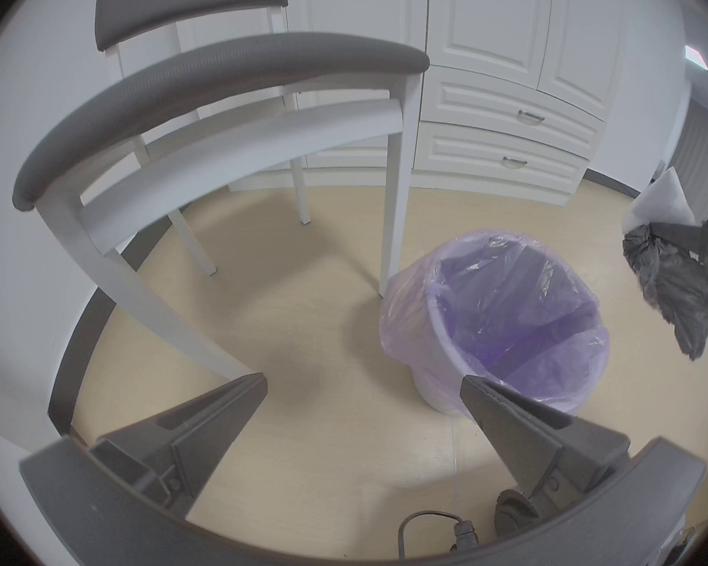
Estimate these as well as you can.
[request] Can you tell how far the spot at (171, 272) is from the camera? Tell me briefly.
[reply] Approximately 57.4 centimetres.
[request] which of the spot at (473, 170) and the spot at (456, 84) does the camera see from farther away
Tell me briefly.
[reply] The spot at (473, 170), by depth.
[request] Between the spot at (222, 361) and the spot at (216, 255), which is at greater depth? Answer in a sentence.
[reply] The spot at (216, 255) is deeper.
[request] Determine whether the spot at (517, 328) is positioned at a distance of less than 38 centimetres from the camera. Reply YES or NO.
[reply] YES.
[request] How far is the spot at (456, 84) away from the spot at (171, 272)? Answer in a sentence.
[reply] It's about 107.6 centimetres.
